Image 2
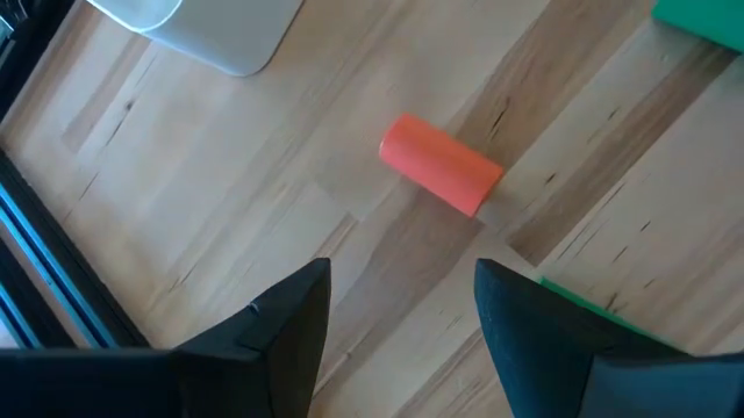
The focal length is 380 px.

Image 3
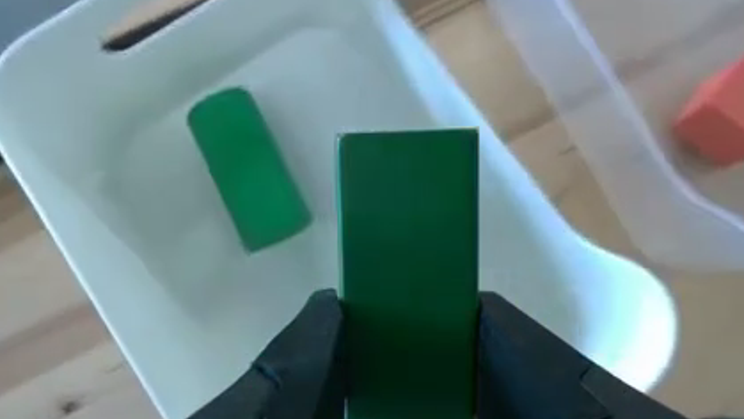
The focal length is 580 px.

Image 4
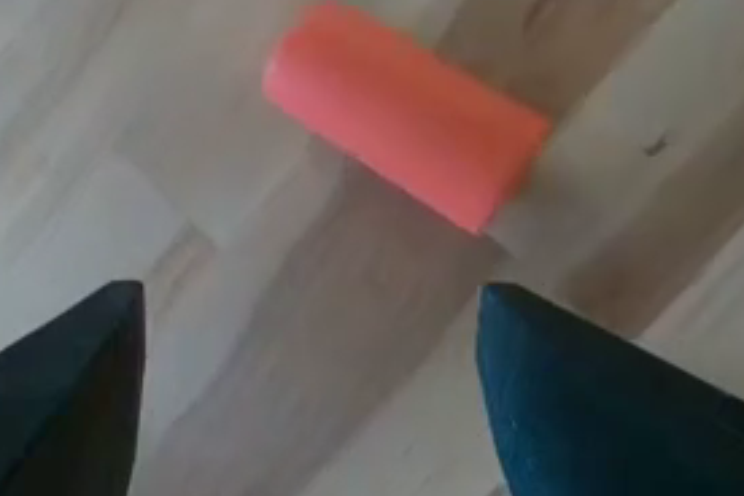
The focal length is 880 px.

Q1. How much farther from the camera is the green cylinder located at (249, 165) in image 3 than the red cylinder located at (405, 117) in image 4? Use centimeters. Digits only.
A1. 4.3

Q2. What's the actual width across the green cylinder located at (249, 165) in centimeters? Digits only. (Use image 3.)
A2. 2.9

